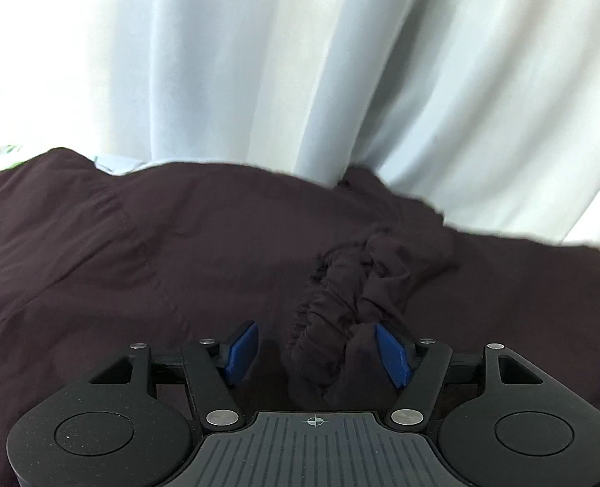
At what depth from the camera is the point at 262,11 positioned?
22.7cm

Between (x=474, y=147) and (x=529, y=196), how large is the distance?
0.113 m

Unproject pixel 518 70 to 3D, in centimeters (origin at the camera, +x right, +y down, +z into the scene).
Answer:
(21.9, -17.9, 22.1)

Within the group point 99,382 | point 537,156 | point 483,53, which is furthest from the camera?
point 537,156

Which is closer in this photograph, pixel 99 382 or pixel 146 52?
pixel 99 382

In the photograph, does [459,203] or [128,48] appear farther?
[459,203]

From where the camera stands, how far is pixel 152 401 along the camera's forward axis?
62 millimetres

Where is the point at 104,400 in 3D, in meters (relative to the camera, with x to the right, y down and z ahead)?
(-0.049, 0.038, 0.058)

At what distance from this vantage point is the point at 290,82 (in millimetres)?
266

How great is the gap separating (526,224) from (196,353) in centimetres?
42.6

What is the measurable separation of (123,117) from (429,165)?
359 mm

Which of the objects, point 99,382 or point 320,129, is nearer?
point 99,382

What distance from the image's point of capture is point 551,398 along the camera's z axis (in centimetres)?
5.1

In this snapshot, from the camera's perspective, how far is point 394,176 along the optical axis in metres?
0.331

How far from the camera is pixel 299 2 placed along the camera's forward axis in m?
0.215

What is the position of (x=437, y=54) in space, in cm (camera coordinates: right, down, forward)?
(13.1, -18.6, 24.1)

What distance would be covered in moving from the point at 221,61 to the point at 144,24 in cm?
9.9

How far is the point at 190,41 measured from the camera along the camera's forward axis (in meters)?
0.246

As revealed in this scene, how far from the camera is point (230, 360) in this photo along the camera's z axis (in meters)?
0.090

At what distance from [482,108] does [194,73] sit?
0.978 feet

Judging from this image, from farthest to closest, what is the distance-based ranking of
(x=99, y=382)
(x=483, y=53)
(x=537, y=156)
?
(x=537, y=156), (x=483, y=53), (x=99, y=382)

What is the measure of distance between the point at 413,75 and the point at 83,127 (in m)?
0.396

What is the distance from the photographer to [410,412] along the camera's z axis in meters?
0.060
